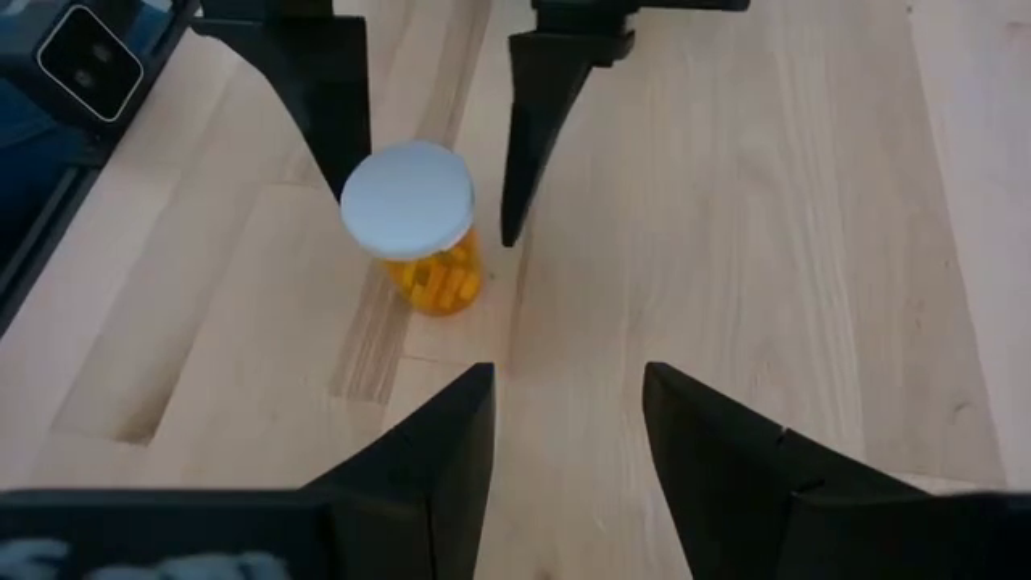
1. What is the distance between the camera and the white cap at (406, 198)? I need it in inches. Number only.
6.9
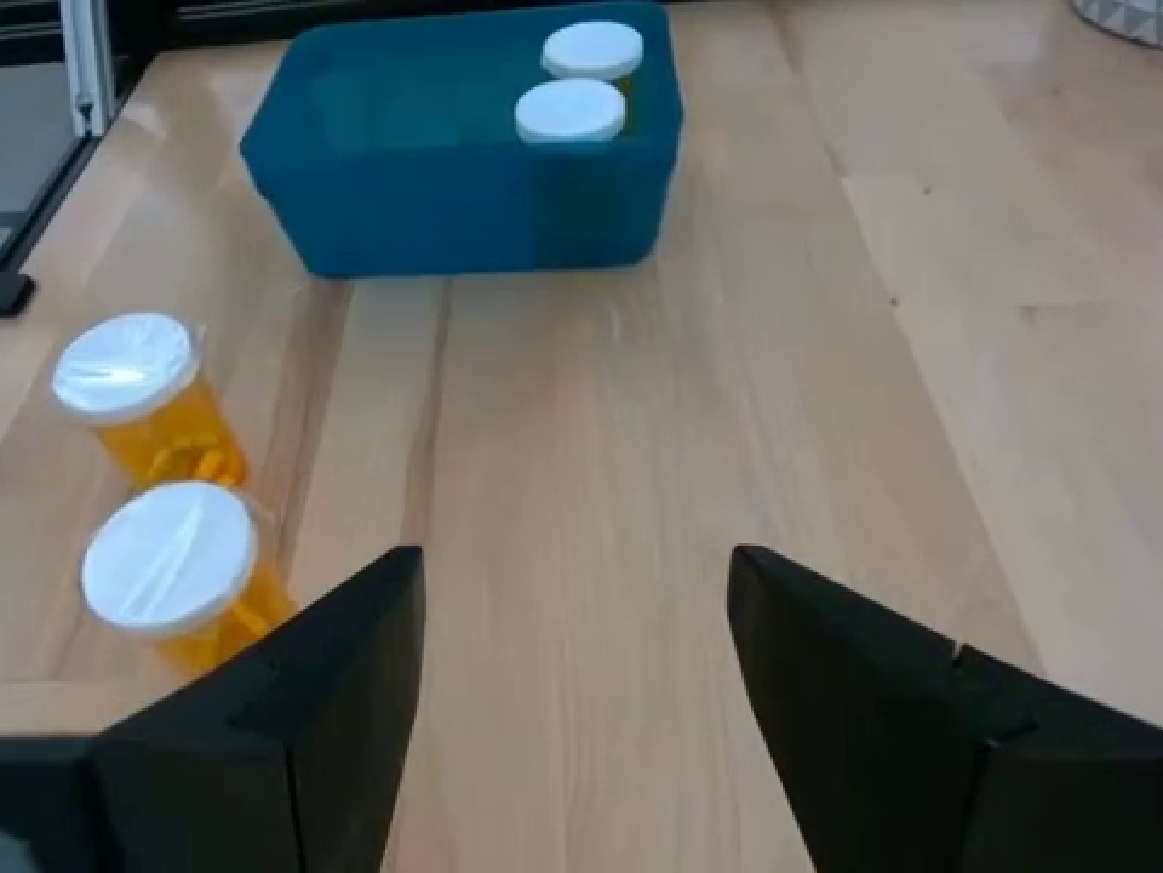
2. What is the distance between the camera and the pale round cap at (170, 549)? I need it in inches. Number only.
8.1
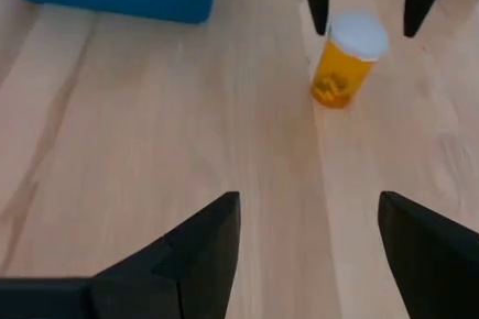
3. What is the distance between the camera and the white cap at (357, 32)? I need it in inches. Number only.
10.2
